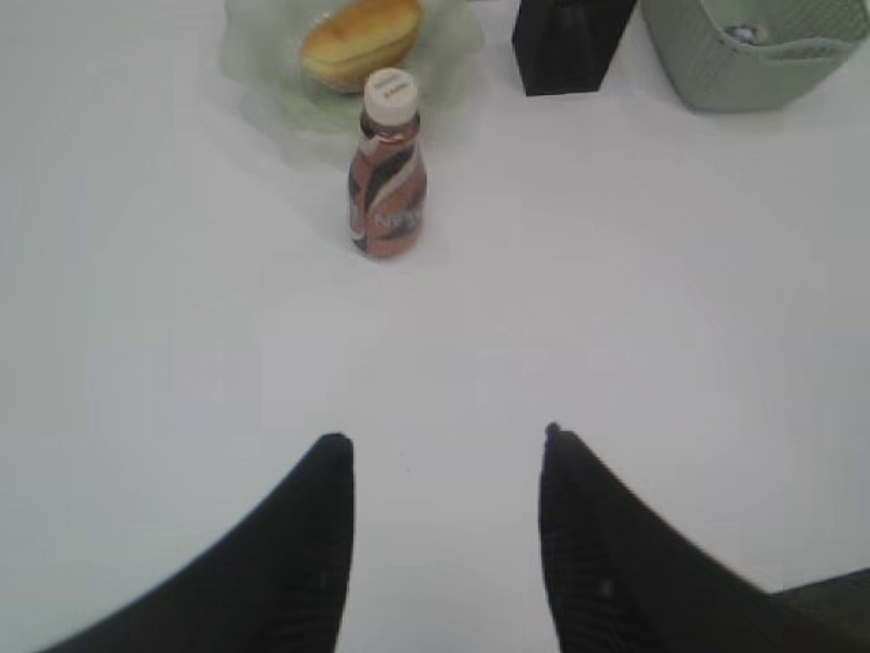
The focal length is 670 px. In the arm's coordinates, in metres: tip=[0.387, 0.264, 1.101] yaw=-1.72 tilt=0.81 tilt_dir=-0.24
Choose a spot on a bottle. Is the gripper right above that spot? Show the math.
Bottle: at (386, 184)
Going straight down, the gripper lands at: (383, 582)
Offset right in the image ≈ -0.013 m
Offset up in the image ≈ 0.242 m
Image right, in the arm's axes = (cos(yaw), sin(yaw)) = (cos(-1.72), sin(-1.72)) = (-0.149, -0.989)
Image up, in the arm's axes = (-sin(yaw), cos(yaw)) = (0.989, -0.149)
Move = offset right · image right + offset up · image up = -0.013 · (-0.149, -0.989) + 0.242 · (0.989, -0.149) = (0.241, -0.023) m
New position = tip + move = (0.387, 0.264) + (0.241, -0.023) = (0.628, 0.241) m
Length of the move = √(0.241² + (-0.023)²) = 0.242 m
Lined up (within 0.02 m)? 0.242 ≥ 0.02, so no
